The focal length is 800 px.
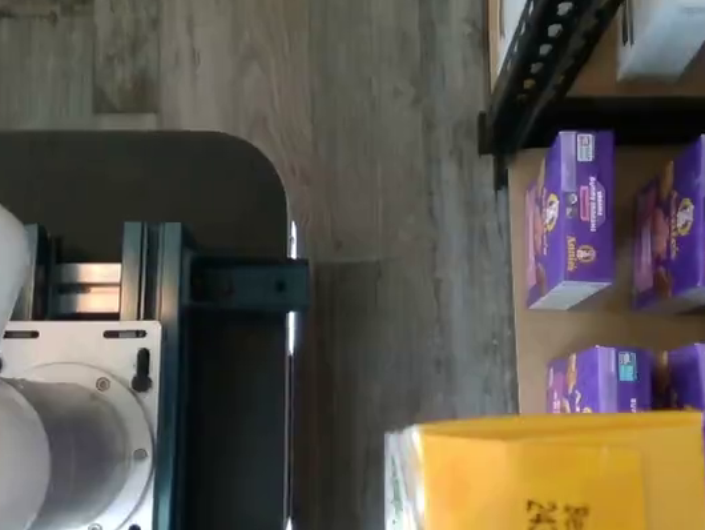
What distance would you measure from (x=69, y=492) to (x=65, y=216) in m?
0.277

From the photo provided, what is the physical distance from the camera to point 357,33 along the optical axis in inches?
41.49

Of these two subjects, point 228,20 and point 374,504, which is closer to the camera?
point 374,504

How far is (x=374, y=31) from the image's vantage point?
41.47 inches

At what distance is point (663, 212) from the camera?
0.808 m

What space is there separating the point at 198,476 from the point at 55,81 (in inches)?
25.52

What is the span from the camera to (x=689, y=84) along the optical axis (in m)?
0.927

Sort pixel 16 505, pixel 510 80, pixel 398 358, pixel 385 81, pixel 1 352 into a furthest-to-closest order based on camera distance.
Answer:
1. pixel 385 81
2. pixel 398 358
3. pixel 510 80
4. pixel 1 352
5. pixel 16 505

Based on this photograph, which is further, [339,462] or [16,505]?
[339,462]

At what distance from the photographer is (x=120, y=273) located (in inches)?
23.36

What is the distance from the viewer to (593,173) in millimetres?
720

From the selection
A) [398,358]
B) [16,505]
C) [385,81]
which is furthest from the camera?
[385,81]

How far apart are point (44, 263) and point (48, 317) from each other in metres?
0.042

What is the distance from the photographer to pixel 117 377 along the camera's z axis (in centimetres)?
56.4

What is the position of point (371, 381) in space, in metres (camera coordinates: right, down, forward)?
(0.023, 0.140, 0.961)

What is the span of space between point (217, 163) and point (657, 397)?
47.7 centimetres

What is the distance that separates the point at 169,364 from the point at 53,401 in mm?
115

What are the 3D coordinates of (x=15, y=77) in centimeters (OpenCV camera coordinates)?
(-44.0, -24.3, 105.7)

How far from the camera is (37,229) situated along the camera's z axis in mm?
610

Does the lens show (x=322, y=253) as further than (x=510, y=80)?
Yes

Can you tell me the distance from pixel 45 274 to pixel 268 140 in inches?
17.93

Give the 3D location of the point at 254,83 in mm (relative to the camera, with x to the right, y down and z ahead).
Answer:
(-127, -235, 1045)

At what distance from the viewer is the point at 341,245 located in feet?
3.271
